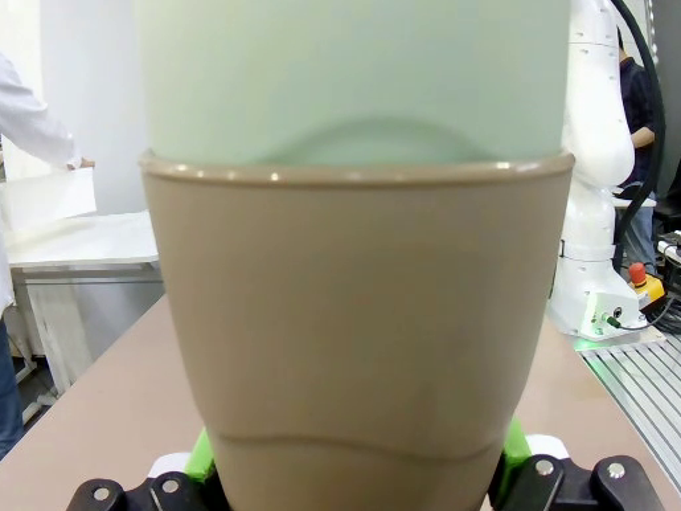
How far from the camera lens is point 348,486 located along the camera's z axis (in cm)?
7.7

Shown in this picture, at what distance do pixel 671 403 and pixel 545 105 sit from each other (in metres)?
0.773

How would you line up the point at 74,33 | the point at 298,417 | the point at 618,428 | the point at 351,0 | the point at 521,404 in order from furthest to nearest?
the point at 74,33 > the point at 521,404 > the point at 618,428 > the point at 298,417 > the point at 351,0

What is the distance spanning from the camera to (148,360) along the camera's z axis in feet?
1.818

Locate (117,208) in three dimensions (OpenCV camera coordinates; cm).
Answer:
(-112.0, -23.9, 223.0)

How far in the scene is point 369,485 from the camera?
0.253 feet

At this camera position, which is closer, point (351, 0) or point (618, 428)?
point (351, 0)

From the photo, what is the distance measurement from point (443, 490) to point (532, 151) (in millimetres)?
62

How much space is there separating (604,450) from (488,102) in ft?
1.349

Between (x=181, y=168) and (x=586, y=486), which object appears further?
(x=586, y=486)

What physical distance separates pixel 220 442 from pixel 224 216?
0.153 feet

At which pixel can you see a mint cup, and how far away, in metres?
(348, 40), 0.053 metres

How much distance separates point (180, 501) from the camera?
8.7 centimetres

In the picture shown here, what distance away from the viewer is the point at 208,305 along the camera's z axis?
6.8cm

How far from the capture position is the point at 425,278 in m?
0.061

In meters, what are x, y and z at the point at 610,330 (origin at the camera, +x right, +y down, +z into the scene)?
(0.514, 0.139, 0.808)

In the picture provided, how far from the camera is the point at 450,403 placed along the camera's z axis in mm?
72

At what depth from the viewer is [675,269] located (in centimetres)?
99.7

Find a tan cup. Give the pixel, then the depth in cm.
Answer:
(356, 371), 6.7 cm
